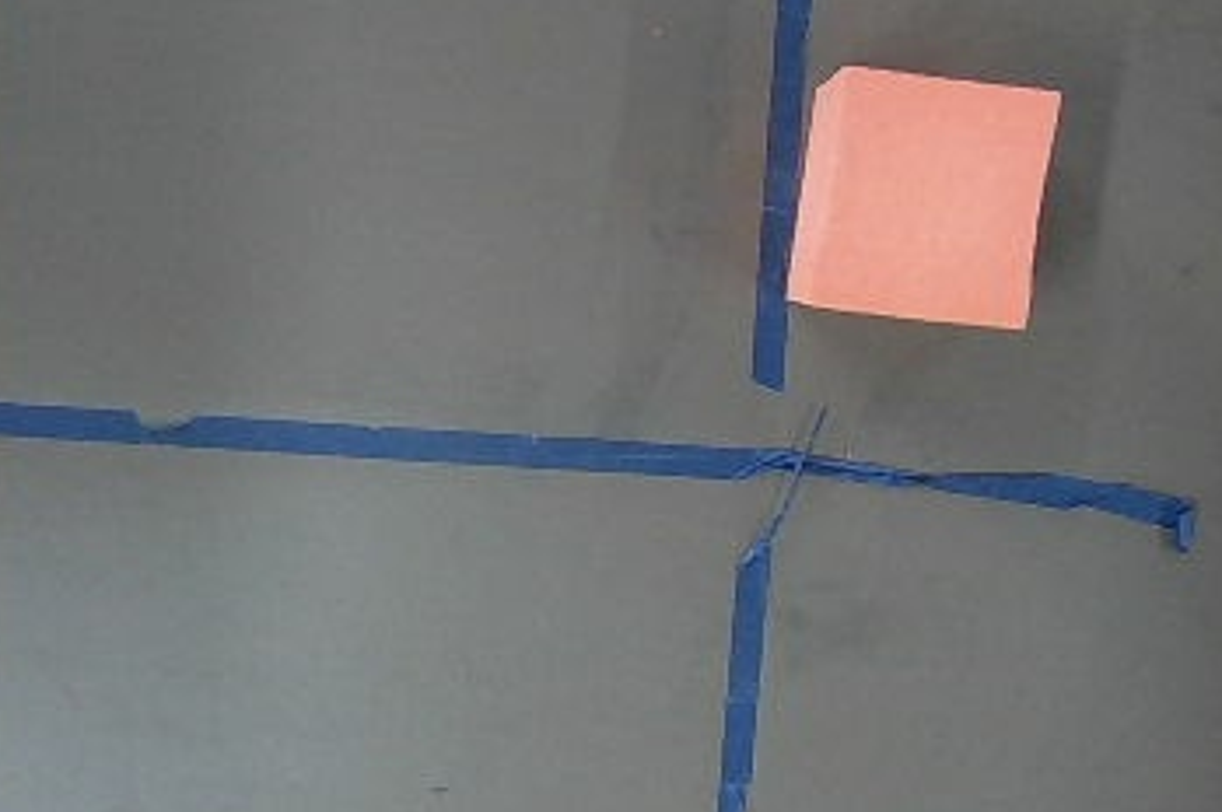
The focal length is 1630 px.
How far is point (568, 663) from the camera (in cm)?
50.3
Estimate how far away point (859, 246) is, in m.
0.426
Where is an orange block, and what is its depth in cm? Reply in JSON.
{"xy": [929, 166], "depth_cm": 42.3}
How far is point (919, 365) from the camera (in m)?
0.491
